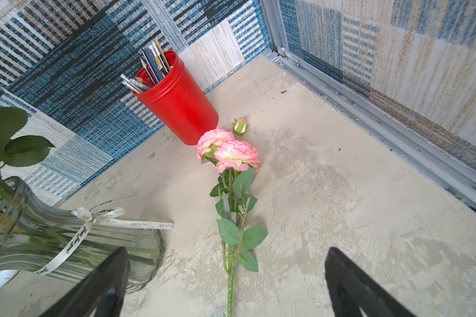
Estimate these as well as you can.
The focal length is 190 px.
Operator: Hey, is the vase within 0.3m of your fingertips right now? Reply YES or NO.
Robot: YES
